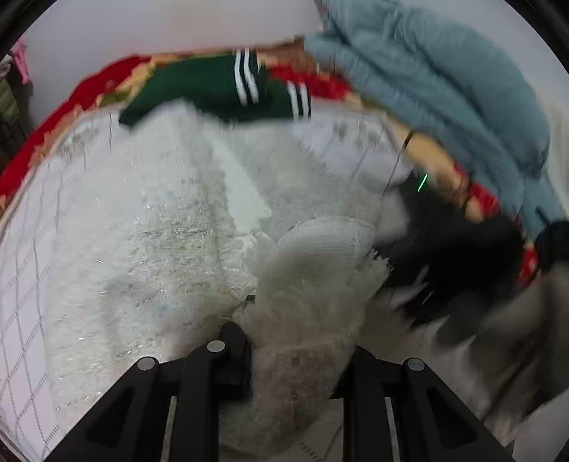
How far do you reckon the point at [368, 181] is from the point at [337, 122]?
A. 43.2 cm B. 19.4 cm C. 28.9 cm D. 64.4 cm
B
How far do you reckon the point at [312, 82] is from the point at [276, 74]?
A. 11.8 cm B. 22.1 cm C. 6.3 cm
A
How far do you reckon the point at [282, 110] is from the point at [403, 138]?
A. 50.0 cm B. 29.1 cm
B
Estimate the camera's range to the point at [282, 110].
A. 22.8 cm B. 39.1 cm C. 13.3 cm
B
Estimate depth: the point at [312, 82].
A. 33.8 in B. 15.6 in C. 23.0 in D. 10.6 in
C
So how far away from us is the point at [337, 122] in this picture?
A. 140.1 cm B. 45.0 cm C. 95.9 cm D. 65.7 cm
B
